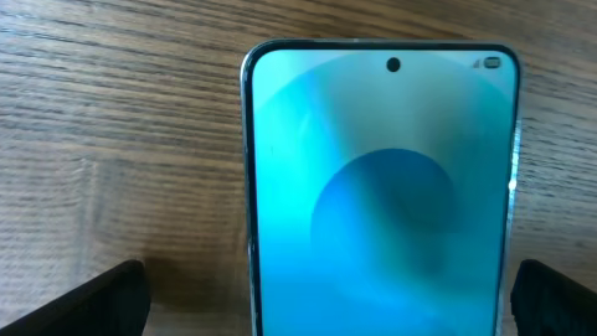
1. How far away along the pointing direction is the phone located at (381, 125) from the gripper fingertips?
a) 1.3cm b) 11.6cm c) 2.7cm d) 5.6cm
a) 1.3cm
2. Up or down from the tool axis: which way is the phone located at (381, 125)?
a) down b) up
b) up
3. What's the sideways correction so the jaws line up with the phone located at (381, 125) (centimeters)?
1.2cm right
